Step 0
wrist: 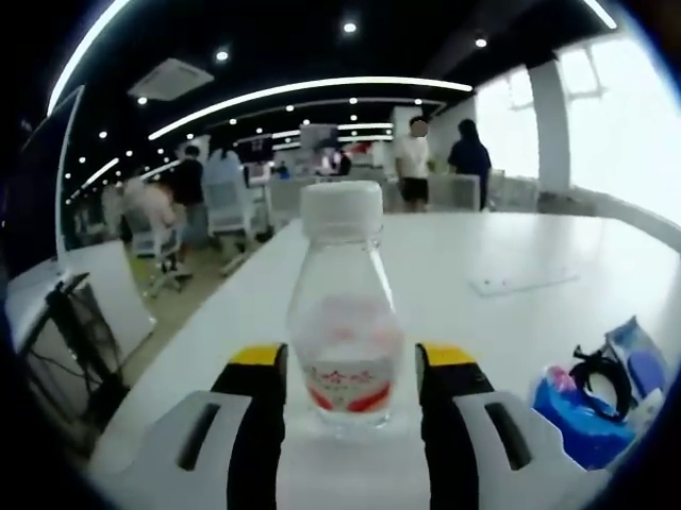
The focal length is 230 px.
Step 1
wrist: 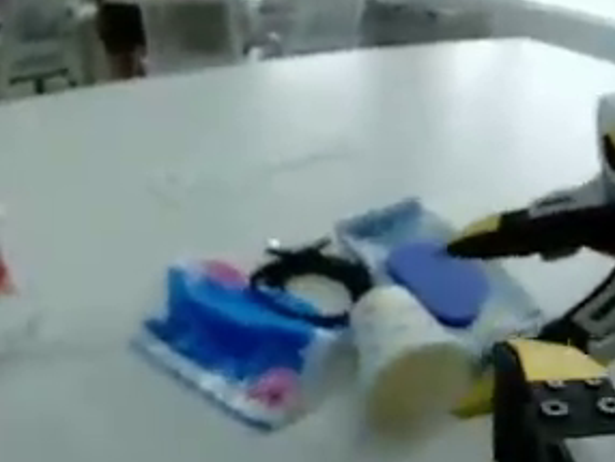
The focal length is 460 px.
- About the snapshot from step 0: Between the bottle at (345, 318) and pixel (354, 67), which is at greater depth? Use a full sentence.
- Comparing how far the bottle at (345, 318) and pixel (354, 67) are from the camera, the farther is pixel (354, 67).
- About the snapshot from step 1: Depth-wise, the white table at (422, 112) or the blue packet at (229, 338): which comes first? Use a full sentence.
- Looking at the white table at (422, 112) and the blue packet at (229, 338), the camera sits closer to the blue packet.
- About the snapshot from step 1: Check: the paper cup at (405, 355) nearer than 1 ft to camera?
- yes
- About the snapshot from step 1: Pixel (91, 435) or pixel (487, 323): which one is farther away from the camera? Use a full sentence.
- Of pixel (91, 435) and pixel (487, 323), the more remote from the camera is pixel (487, 323).
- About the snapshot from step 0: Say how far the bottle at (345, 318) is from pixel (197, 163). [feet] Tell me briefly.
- Straight-line distance, the bottle at (345, 318) to pixel (197, 163): 9.7 ft.
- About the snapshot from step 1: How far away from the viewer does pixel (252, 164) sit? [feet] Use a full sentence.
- Measured from the camera, pixel (252, 164) is 2.0 ft away.
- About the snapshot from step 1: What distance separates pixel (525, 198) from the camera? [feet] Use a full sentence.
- The distance between the lens and pixel (525, 198) is 1.8 ft.
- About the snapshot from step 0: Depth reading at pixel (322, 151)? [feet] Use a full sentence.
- Along the camera's viewing axis, pixel (322, 151) is 9.5 ft out.
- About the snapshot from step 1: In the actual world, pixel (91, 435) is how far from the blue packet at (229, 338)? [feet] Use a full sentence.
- A straight line from pixel (91, 435) to the blue packet at (229, 338) would be 0.4 ft long.
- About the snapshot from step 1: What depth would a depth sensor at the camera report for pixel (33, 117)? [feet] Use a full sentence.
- The scene depth at pixel (33, 117) is 2.5 ft.
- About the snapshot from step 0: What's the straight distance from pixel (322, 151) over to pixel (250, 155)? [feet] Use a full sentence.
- Pixel (322, 151) and pixel (250, 155) sit about 3.4 ft from each other.
